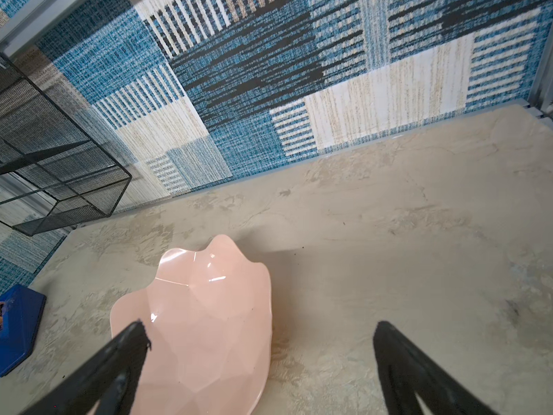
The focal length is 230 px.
I need to know if pixel (382,375) is closer than 2.4 inches to the camera. Yes or no?
Answer: no
please estimate depth for pixel (36,222)
I need it in inches. Tell me briefly.
Answer: It's roughly 24.0 inches from the lens.
Say how much deeper pixel (53,269) sits than pixel (122,32). I need it in inches. Tell me briefly.
Answer: The gap is 8.8 inches.
Is pixel (456,17) less than 8 inches away from where the picture was taken? Yes or no?
Answer: no
Along the viewing direction, how far away is pixel (383,186)? I need it in inches. Tell me briefly.
Answer: About 14.9 inches from the camera.
